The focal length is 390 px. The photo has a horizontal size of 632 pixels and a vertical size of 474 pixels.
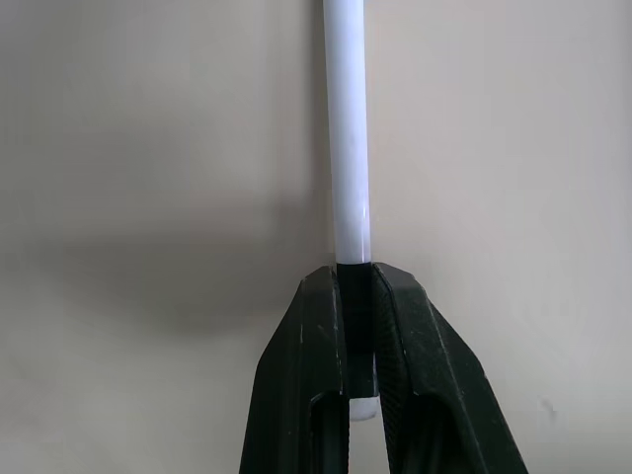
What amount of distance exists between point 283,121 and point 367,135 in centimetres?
2.0

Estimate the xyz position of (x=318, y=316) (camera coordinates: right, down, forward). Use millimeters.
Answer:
(1, 14, 72)

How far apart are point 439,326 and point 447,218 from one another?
0.121 feet

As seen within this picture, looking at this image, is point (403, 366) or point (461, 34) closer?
point (403, 366)

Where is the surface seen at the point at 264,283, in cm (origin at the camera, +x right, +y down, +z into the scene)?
(-1.3, 1.1, 10.0)

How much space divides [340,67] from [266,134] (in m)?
0.023

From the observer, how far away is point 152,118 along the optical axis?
0.093 meters

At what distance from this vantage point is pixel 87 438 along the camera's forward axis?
0.111 meters

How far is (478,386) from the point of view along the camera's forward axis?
0.201 ft

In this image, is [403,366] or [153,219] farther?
[153,219]

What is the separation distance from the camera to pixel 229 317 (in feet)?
0.333

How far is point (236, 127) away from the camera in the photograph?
0.093 m

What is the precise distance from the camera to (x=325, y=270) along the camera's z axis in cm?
8.9

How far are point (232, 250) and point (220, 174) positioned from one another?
1.9cm

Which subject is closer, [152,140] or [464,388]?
[464,388]

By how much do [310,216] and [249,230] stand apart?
0.016m

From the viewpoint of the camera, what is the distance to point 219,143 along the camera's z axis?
3.71 inches

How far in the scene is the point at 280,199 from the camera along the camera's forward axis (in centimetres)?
9.6

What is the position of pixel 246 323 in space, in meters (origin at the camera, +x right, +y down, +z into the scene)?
(-0.018, 0.021, 0.101)

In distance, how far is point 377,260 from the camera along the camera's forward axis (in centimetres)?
9.9

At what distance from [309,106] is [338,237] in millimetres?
32
